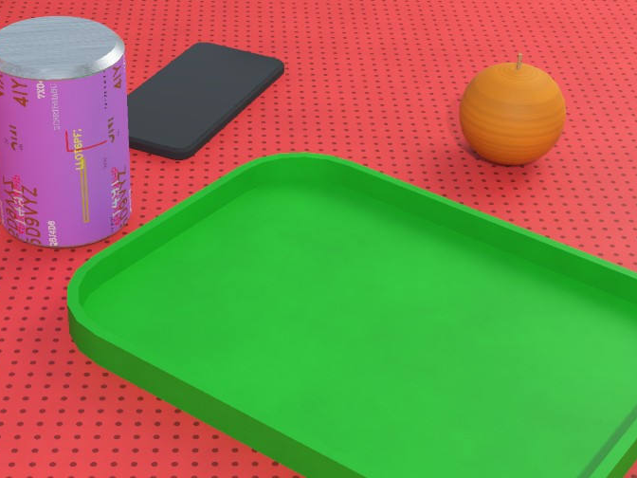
Q1. Judging by depth only, is the phone at [196, 98] nearer to the viewer than the can at [59, 130]?
A1. No.

Q2. I'd like to know which is nearer the camera: point [464, 77] or point [363, 252].
A2. Comparing point [464, 77] and point [363, 252], the smaller distance from the camera belongs to point [363, 252].

Q3. which is nearer, point [394, 14] or point [239, 169]
A3. Of point [394, 14] and point [239, 169], the one in front from the camera's view is point [239, 169].

Q4. What is the distance between the camera and the tray at [386, 329]?
A4. From where the picture was taken, the tray at [386, 329] is about 26.3 in away.

Q5. Give the depth of point [276, 261] relative to the camera.
A5. From the lens, point [276, 261] is about 28.1 in away.

Q6. Depth of point [112, 220] from the viewer?
A6. From the lens, point [112, 220] is about 28.5 in away.

